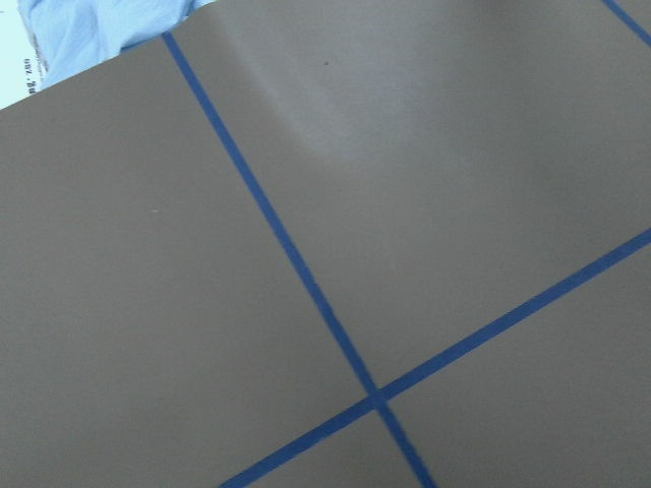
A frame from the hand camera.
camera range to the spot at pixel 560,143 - 0.412 m
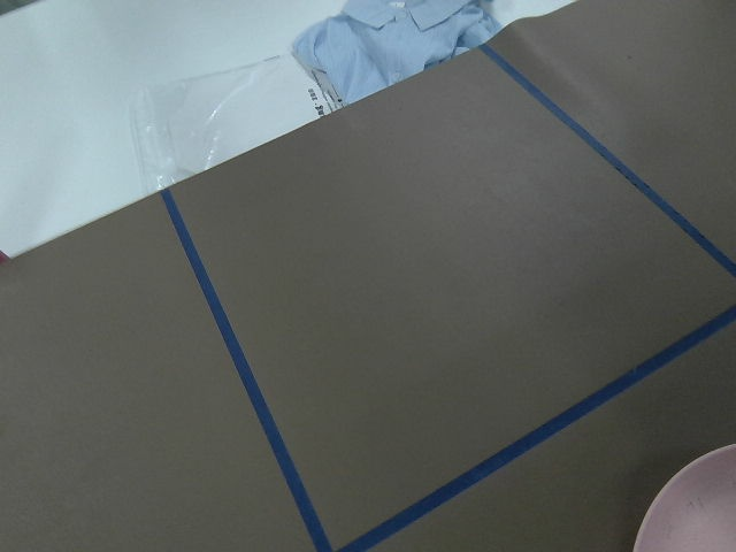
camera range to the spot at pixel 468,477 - 0.390 m
